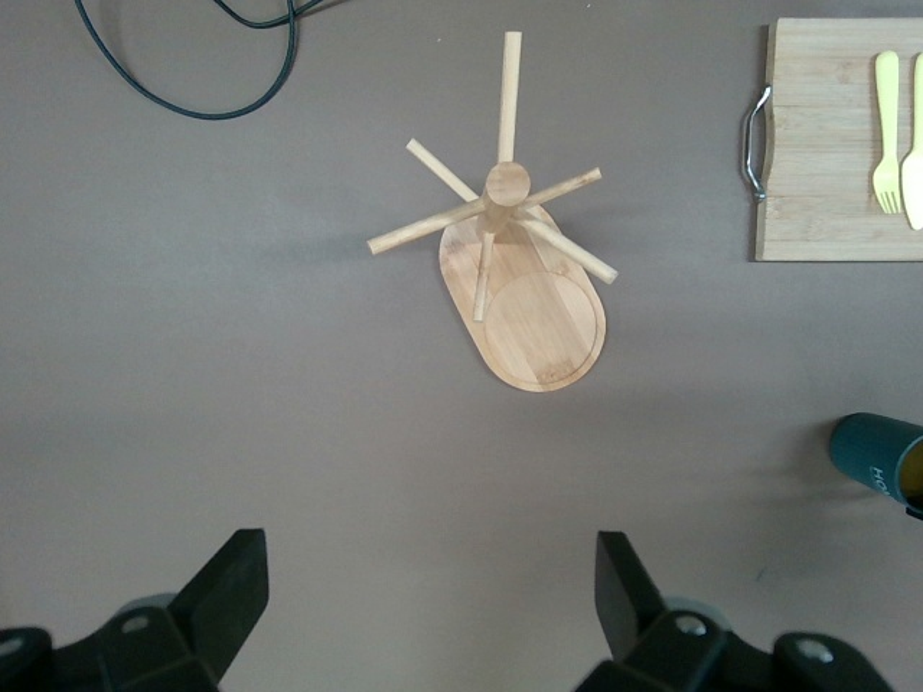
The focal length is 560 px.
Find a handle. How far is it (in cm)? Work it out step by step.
Location: (886, 64)
Edges: (886, 51), (886, 154)
Span in the image = 154 - 51 = 103 px
True span: about 10.0 cm
Depth = focal length * true span / span in the image = 560 * 10.0 / 103 = 54.4 cm
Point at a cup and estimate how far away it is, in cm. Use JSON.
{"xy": [876, 450], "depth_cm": 55.3}
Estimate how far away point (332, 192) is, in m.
0.584
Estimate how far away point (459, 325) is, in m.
0.603
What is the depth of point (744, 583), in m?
0.645
